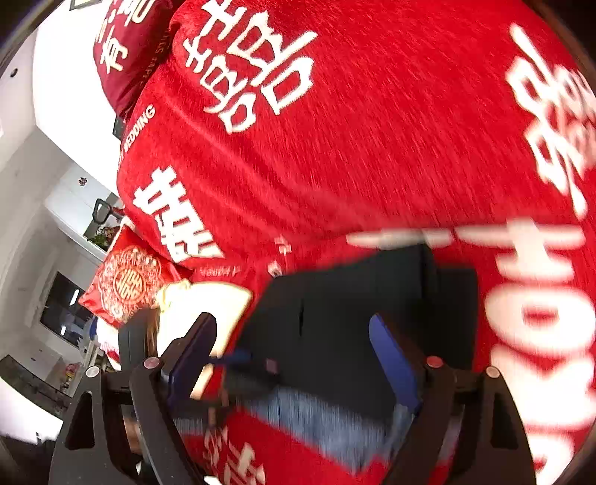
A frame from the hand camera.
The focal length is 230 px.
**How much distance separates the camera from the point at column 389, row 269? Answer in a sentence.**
The camera is 7.3 inches from the point at column 389, row 269.

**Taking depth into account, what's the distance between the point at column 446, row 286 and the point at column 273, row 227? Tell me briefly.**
Estimated: 13.5 inches.

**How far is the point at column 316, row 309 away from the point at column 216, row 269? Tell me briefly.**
About 20.4 inches apart.

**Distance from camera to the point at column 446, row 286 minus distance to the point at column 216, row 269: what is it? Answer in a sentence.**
I'd say -20.3 inches.

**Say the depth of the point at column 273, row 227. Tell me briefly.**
17.6 inches or so.

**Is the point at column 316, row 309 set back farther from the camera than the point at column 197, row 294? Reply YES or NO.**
NO

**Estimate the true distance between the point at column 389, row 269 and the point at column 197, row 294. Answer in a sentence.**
It's about 22.2 inches.

